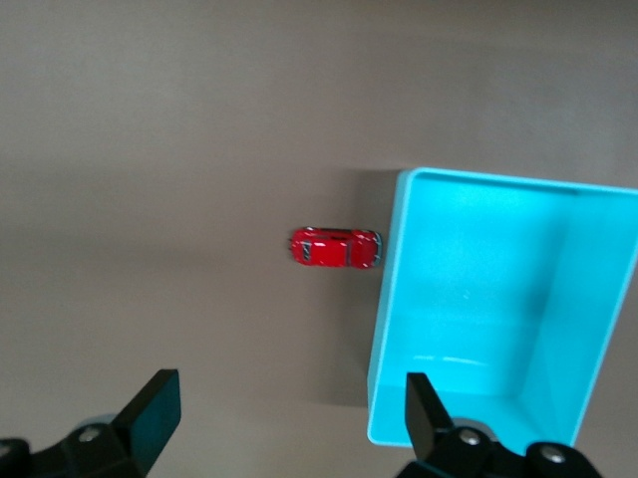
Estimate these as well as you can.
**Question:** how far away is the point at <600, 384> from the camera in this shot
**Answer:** 51.2 cm

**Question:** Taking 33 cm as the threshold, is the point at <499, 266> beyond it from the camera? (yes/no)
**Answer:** Yes

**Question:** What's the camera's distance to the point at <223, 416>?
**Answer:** 53.2 cm

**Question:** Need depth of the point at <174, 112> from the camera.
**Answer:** 42.9 cm

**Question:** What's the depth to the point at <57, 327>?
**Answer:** 49.9 cm

